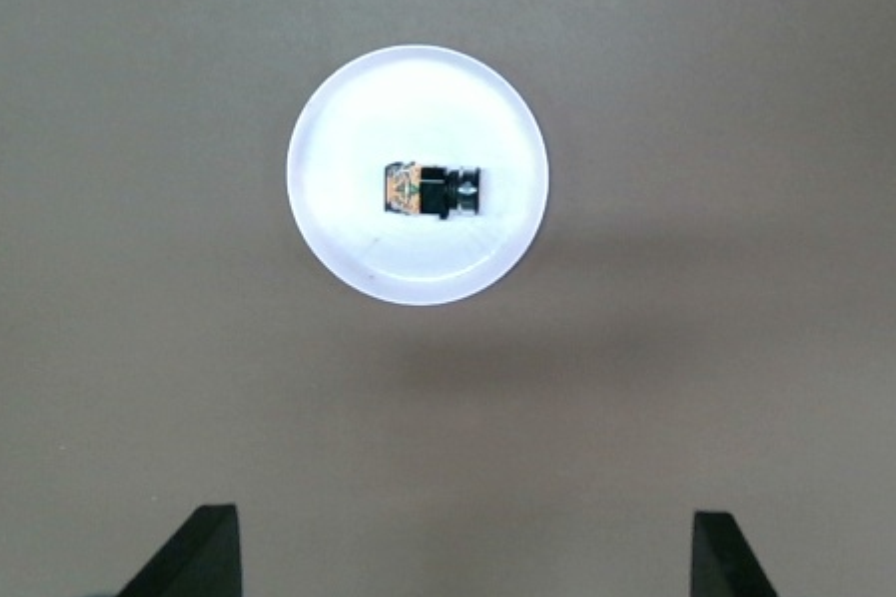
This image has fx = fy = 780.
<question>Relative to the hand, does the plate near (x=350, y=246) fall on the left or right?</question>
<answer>left</answer>
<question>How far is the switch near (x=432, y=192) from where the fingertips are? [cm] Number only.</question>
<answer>40.3</answer>
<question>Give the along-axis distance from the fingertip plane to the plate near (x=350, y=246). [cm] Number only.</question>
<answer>41.2</answer>
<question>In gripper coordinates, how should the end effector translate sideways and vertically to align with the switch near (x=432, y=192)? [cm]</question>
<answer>left 5.1, up 5.4</answer>
